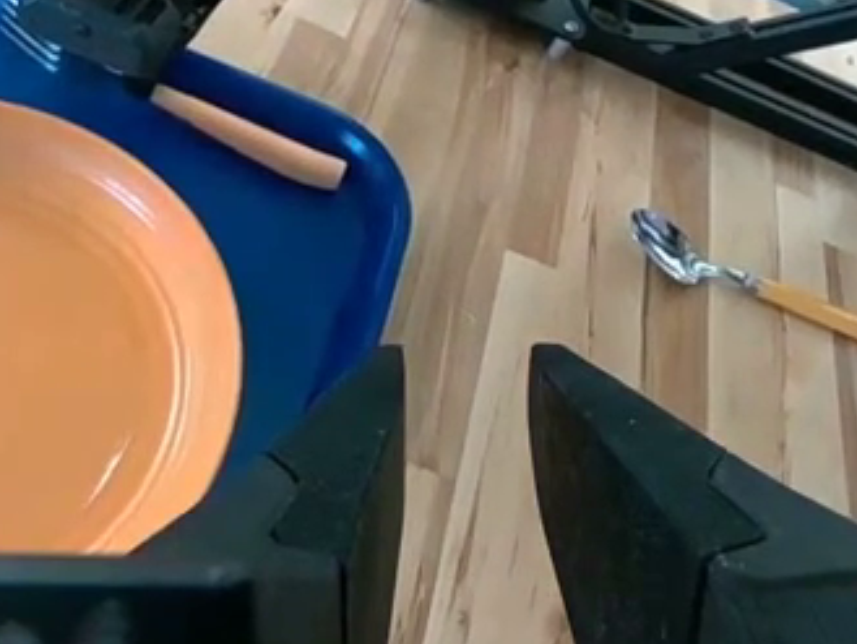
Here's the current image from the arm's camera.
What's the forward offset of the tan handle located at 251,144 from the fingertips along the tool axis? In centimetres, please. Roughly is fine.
Around 36cm.
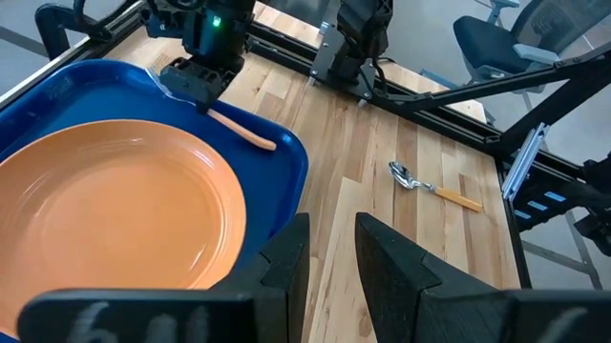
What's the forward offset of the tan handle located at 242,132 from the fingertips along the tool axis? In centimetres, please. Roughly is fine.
Around 35cm.
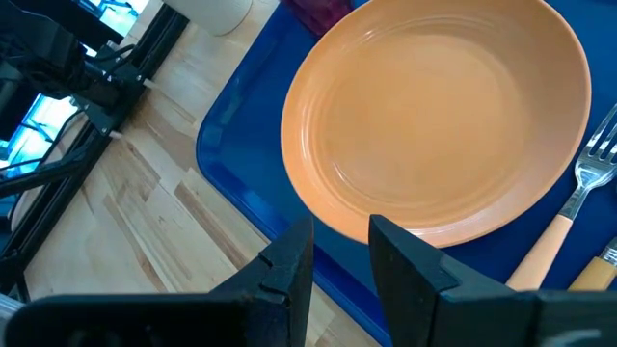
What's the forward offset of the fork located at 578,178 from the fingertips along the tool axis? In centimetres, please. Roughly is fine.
Around 11cm.
